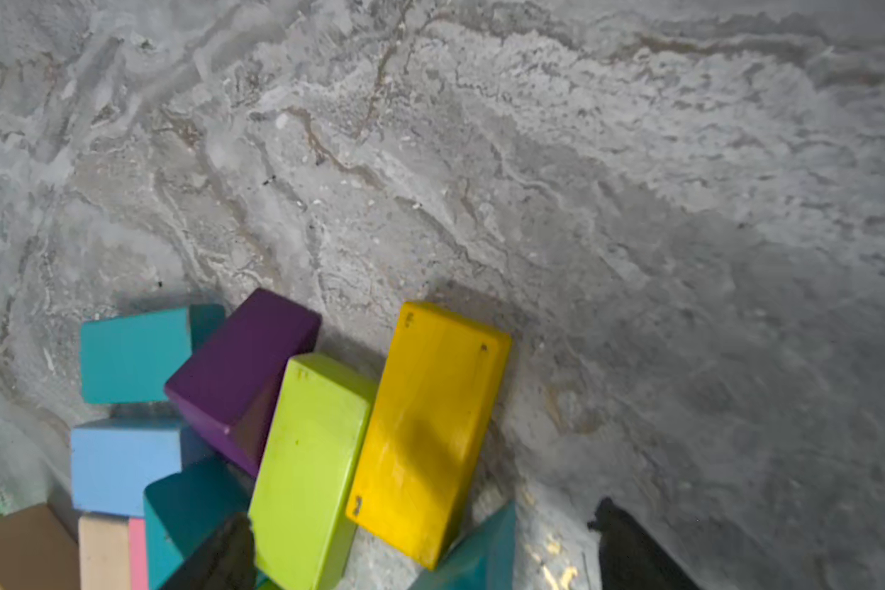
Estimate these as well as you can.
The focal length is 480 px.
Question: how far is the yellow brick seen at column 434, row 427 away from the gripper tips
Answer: 2.8 cm.

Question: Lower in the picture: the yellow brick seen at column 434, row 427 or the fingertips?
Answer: The fingertips.

